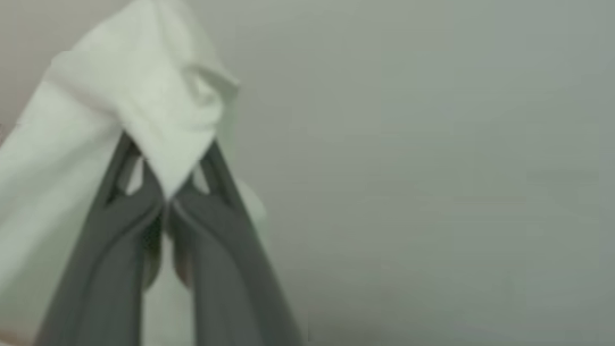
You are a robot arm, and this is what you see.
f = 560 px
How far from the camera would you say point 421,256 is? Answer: Roughly 16.3 in from the viewpoint.
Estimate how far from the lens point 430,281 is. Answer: Roughly 16.9 in.
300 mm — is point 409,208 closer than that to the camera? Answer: nope
